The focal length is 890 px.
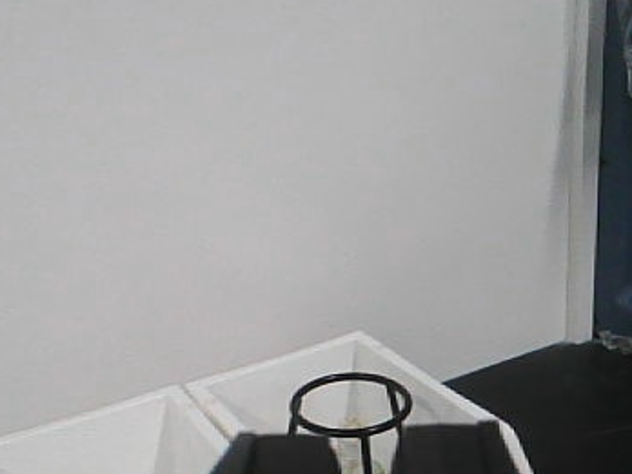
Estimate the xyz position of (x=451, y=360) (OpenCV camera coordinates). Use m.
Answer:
(0.134, 0.123, 0.877)

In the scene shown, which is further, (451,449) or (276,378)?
(276,378)

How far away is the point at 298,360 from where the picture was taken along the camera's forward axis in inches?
27.91

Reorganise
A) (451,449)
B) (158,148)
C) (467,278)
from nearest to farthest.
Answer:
1. (451,449)
2. (158,148)
3. (467,278)

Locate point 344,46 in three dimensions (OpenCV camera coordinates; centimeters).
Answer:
(2.3, -15.6, 73.2)

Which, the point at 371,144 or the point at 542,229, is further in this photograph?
the point at 542,229

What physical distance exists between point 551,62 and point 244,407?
438 mm

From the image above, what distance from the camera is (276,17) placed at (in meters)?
0.70

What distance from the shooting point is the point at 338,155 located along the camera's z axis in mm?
755

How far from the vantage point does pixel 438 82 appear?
30.92 inches

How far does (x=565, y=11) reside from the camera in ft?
2.74

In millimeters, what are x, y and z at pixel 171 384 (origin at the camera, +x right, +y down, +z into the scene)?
(-117, 120, 732)

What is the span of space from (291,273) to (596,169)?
341 millimetres

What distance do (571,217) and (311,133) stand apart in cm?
32.0

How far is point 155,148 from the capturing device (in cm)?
67.7

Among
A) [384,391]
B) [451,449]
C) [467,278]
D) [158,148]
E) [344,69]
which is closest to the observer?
[451,449]

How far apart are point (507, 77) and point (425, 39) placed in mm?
101

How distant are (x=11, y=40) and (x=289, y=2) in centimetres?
20.8

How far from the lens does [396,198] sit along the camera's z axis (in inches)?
31.34

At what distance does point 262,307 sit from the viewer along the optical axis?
75.6 centimetres

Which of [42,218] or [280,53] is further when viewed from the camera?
[280,53]

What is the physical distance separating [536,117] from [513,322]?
0.21 m

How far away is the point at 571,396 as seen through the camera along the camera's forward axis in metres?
0.84
